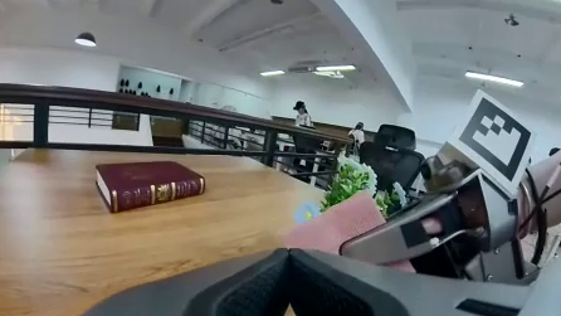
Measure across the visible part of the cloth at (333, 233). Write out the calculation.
Physical span ~ 3.4 cm
Edges: (323, 212), (340, 245)
Span in the image = sqrt((340 - 323)**2 + (245 - 212)**2) = 37 px
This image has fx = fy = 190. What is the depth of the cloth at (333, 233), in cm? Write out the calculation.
Distance = focal length * physical span / span in the image = 190 * 3.4 / 37 = 17.5 cm
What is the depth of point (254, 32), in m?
4.168
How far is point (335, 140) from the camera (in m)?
1.872
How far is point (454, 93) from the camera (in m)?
3.637
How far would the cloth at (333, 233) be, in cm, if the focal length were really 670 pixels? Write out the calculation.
Distance = focal length * physical span / span in the image = 670 * 3.4 / 37 = 61.6 cm
